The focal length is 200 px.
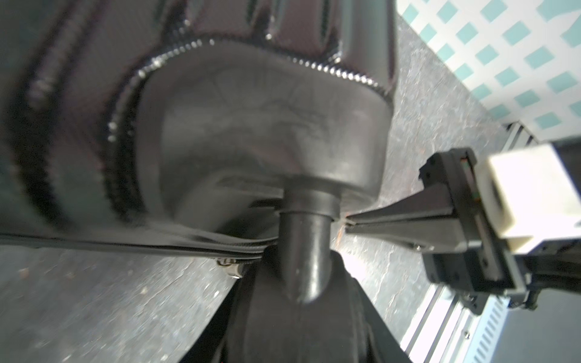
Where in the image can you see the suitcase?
(251, 126)

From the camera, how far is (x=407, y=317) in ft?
0.948

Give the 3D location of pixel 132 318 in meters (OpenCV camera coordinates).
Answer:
(-0.168, 0.140, 0.214)

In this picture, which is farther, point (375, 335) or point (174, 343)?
point (174, 343)

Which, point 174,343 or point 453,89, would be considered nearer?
point 174,343

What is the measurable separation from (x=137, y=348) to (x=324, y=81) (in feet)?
0.979

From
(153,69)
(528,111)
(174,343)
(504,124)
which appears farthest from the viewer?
(504,124)

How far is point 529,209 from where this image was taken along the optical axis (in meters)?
0.085

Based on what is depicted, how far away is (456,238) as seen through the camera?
0.144 meters

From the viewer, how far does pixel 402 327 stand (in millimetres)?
283

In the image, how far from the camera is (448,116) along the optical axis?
1.364 ft

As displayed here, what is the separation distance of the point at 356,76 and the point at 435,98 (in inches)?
19.04

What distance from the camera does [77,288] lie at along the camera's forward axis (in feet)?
0.683

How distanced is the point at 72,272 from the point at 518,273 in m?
0.387

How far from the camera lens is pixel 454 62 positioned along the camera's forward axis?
1.569 ft

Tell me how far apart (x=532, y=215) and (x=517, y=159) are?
0.023 m

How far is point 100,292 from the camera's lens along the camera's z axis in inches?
8.35

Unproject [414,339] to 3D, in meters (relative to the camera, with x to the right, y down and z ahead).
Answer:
(0.170, 0.214, 0.283)
